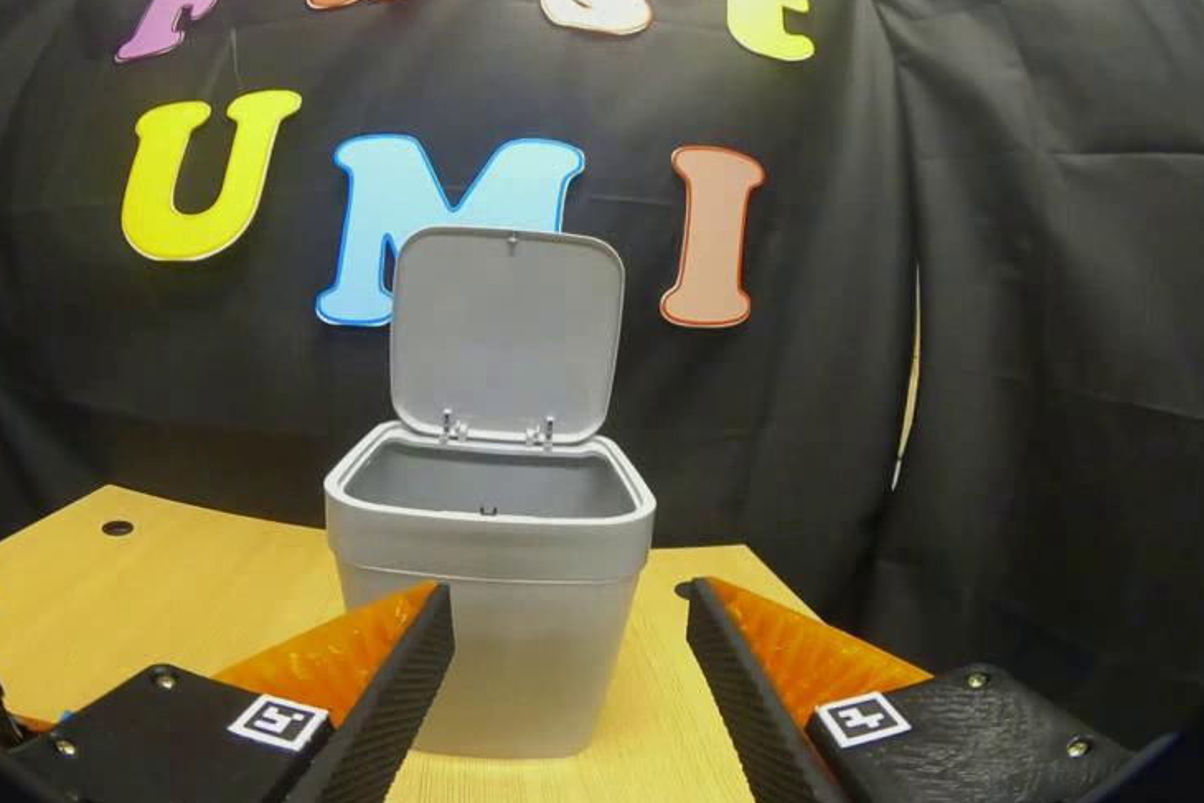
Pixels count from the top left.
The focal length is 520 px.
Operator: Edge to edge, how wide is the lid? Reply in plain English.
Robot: The physical width of the lid comes out to 19.1 centimetres.
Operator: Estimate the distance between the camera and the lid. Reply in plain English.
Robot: The lid sits 42.6 centimetres from the camera.
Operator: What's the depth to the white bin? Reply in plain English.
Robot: Seen from the camera, the white bin lies at a depth of 46.6 centimetres.
